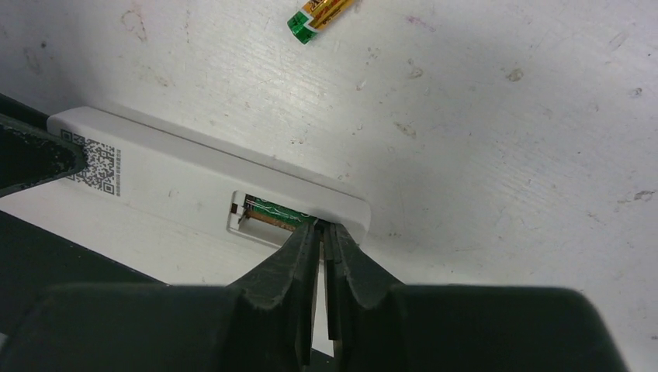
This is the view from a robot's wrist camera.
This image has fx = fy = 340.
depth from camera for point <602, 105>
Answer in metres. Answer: Around 0.126 m
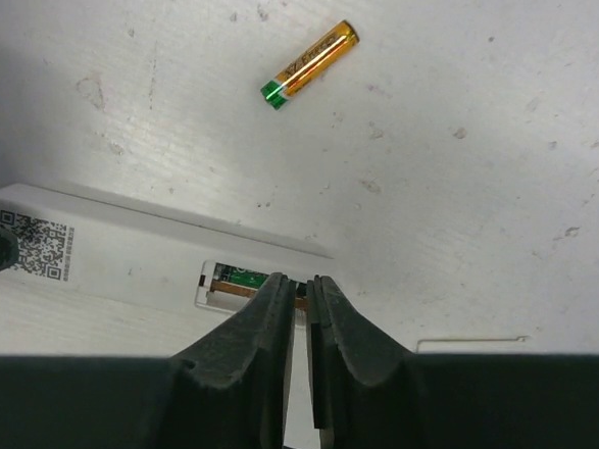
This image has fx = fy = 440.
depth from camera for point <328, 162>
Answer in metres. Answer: Around 0.194 m
